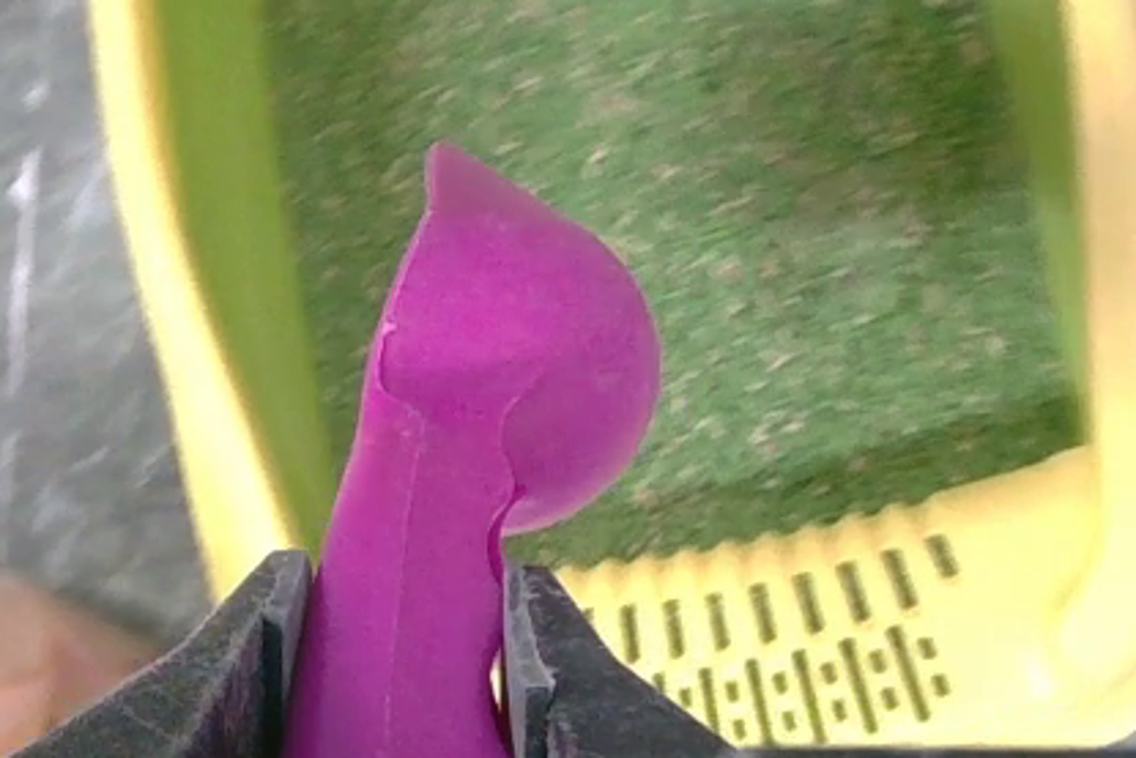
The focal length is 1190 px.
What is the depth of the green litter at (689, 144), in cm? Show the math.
True span: about 24.2 cm
Opposite edges: (292, 210), (1005, 92)
Span in pixels = sqrt((1005 - 292)^2 + (210 - 92)^2) = 723 px
Distance = focal length * true span / span in pixels = 1190 * 24.2 / 723 = 39.8 cm
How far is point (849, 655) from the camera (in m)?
0.312
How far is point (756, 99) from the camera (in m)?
0.382
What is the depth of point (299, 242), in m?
0.431
